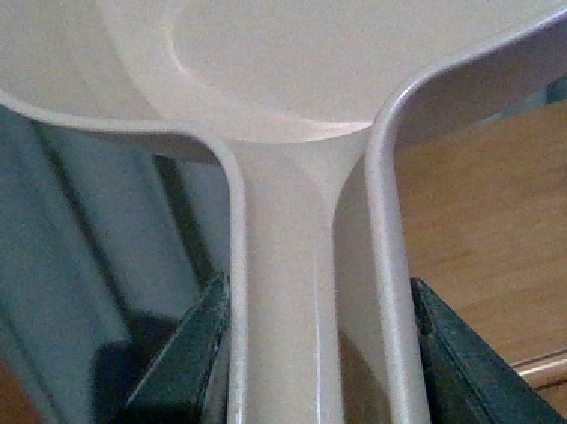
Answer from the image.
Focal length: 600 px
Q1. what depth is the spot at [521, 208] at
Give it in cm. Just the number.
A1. 65.7

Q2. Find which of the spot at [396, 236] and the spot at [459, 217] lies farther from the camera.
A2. spot at [459, 217]

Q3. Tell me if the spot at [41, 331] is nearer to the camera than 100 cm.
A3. yep

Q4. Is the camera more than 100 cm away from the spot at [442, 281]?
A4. nope

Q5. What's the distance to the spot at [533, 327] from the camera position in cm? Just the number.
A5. 52.2

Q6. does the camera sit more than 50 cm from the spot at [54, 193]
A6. yep

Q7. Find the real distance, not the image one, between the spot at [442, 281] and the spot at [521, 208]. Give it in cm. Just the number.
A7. 14.2

